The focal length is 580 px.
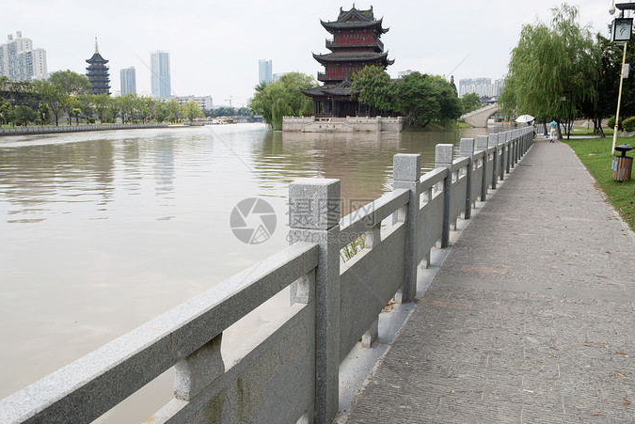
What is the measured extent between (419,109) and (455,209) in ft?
213

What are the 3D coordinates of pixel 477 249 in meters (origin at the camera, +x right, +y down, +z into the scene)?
(2.05, 0.48, 7.46)

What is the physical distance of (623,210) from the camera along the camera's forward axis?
1038 cm

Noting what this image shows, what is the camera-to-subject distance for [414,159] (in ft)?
16.1

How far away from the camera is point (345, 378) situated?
3.84 m

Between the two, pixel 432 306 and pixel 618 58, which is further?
pixel 618 58

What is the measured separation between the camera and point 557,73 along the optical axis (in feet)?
122

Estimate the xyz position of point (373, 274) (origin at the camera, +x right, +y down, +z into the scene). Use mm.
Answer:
(386, 433, 4032)

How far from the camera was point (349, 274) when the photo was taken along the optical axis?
3520 mm

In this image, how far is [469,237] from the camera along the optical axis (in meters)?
8.22

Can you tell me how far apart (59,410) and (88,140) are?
58.3 metres

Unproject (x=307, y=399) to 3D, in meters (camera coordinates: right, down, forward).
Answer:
(-0.05, 0.98, 3.00)

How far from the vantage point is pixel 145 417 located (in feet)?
16.6

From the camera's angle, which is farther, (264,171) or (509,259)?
(264,171)

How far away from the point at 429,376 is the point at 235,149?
37935 millimetres

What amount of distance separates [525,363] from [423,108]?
225 ft

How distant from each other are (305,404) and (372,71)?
70175 mm

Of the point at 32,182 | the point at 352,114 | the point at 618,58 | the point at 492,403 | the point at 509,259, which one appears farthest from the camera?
the point at 352,114

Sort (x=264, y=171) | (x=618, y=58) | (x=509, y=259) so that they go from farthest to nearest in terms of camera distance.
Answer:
(x=618, y=58)
(x=264, y=171)
(x=509, y=259)

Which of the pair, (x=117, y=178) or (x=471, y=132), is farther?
(x=471, y=132)

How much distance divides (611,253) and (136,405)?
19.0ft

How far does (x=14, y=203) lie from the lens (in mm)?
16323

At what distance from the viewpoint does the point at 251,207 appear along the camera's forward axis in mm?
16026
